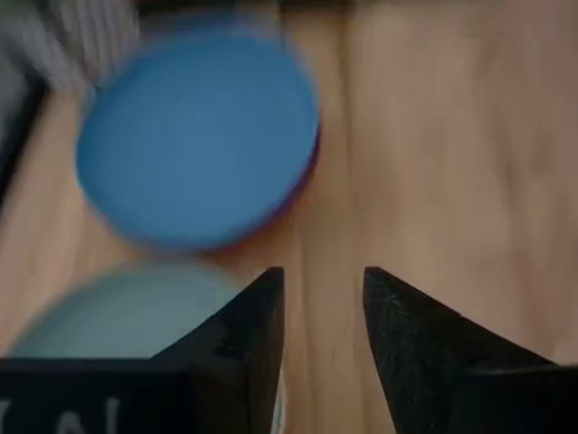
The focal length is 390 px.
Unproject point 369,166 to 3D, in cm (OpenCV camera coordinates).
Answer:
(7.5, -4.6, 36.2)

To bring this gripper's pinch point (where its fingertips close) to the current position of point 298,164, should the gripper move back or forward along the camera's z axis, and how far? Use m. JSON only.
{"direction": "forward", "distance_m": 0.164}

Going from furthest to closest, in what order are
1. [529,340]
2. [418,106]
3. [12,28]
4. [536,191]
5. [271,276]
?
[12,28], [418,106], [536,191], [529,340], [271,276]

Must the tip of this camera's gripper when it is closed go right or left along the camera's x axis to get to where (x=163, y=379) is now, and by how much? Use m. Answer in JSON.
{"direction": "left", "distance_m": 0.023}

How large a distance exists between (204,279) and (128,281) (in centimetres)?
6.0

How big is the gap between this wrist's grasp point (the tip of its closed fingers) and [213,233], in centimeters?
17.7

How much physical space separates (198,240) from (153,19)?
0.386m

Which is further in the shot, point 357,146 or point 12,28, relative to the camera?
point 12,28

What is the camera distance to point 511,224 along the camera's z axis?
31.6 centimetres

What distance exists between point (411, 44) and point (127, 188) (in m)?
0.324

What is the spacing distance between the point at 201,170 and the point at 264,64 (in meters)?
0.097

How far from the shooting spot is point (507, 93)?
0.369 meters

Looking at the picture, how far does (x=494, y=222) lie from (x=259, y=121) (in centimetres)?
20.9

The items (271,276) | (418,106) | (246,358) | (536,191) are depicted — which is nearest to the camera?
(246,358)

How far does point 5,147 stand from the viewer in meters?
0.455

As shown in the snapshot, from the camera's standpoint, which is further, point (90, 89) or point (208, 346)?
point (90, 89)

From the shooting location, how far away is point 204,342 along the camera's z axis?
65mm

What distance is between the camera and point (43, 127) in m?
0.467

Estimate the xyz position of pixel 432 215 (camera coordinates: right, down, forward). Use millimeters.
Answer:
(123, -2, 331)

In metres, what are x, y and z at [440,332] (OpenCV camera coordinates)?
(0.027, 0.020, 0.068)

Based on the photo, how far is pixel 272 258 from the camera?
34.1 cm

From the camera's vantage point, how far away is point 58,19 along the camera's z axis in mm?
420

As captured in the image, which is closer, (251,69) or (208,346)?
(208,346)

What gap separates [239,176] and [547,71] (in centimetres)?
31.9

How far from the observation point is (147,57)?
1.085ft

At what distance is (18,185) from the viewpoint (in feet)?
1.417

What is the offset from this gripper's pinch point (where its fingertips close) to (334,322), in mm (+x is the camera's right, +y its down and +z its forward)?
(24, 64, 199)
